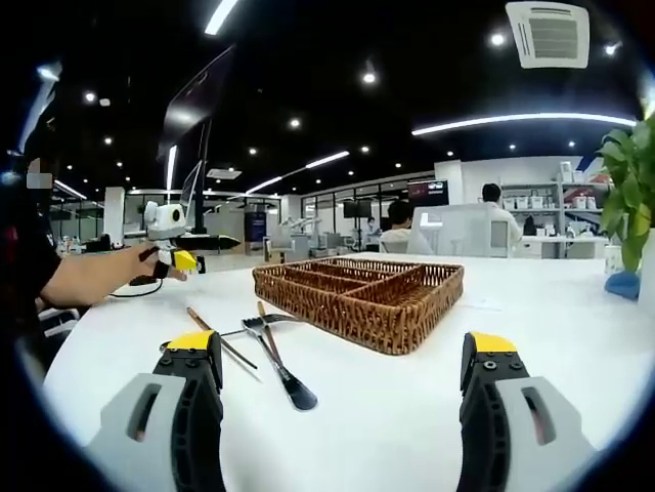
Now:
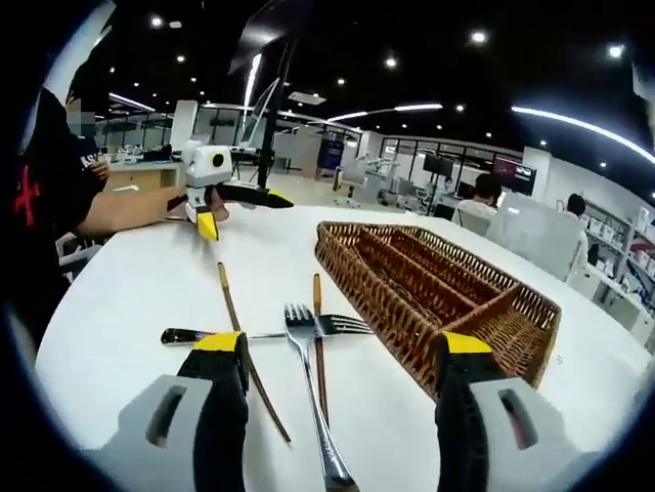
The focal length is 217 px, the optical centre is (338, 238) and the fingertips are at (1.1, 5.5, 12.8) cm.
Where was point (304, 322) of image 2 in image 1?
[255, 321]
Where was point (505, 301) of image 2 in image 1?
[408, 280]
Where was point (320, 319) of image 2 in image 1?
[266, 318]
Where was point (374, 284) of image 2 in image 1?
[295, 288]
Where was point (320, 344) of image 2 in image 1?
[268, 330]
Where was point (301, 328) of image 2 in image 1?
[254, 325]
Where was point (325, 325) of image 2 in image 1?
[270, 321]
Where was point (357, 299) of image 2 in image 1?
[289, 307]
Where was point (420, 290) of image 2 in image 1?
[334, 290]
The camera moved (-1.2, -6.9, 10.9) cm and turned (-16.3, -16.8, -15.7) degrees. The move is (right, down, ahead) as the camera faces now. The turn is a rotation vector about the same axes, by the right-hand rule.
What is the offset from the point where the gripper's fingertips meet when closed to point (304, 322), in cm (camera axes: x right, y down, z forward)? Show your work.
Match in image 1: (255, 321)
Lens distortion: small
Without the rotation = (255, 321) rotated by (16.3, 16.8, 15.7) degrees = (315, 239)
Parallax in y = 239 - 322 = -83 px
Pixels from centre = 239 - 238 = 1 px
Depth = (focal length · move down - pixels from centre · move ahead) / parallax = (217 · (-6.9) - 1 · 10.9) / (-83) = (-1497.3 - 10.9) / (-83) = -1508.2 / (-83) = 18.2 cm
Right of the camera ≈ -3.1 cm
Down from the camera ≈ 7.5 cm
Offset = (right, down, depth) - fingertips = (-3.1, 7.5, 18.2) - (1.1, 5.5, 12.8) = (-4.2, 2.0, 5.4) cm
Between the fingers? no
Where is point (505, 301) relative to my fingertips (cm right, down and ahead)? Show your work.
Match in image 1: (408, 280)
Lens distortion: too large to triangulate
Depth ≈ 23.0 cm
Right of the camera ≈ 23.5 cm
Down from the camera ≈ 8.9 cm
Offset = (right, down, depth) - fingertips = (23.5, 8.9, 23.0) - (1.1, 5.5, 12.8) = (22.4, 3.4, 10.2) cm
Between the fingers? no
